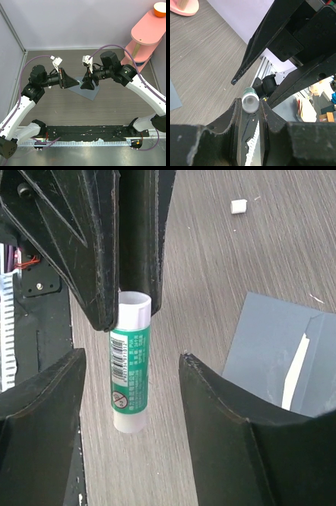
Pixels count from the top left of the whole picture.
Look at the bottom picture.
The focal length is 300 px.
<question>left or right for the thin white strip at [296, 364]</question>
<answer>right</answer>
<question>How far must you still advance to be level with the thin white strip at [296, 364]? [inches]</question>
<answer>approximately 5.5 in</answer>
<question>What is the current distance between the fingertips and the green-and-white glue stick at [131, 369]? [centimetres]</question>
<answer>approximately 1.1 cm</answer>
